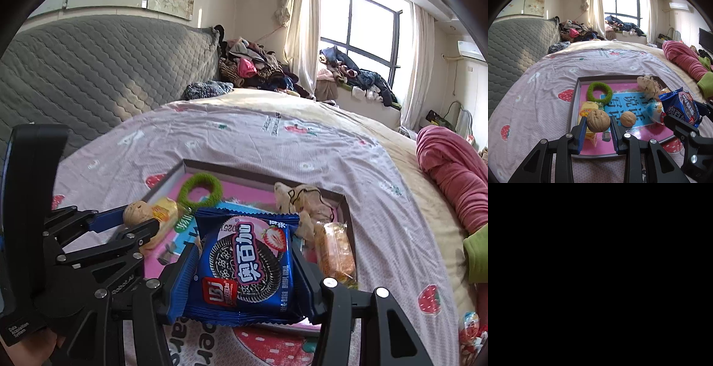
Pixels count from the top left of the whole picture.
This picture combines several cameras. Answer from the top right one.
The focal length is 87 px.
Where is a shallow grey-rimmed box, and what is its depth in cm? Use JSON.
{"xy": [574, 107], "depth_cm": 19.9}
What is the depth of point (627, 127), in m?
0.176
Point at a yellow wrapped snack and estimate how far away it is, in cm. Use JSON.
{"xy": [590, 106], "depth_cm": 18.7}
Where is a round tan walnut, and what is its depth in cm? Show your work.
Position in the image: (598, 121)
Edges: (586, 121), (610, 121)
Span in the image = 610 - 586 = 24 px
Physical span ≈ 3.1 cm
Depth = focal length · physical span / span in the image = 87 · 3.1 / 24 = 11.2 cm
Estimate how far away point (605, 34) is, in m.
1.875
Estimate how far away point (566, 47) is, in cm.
94.7
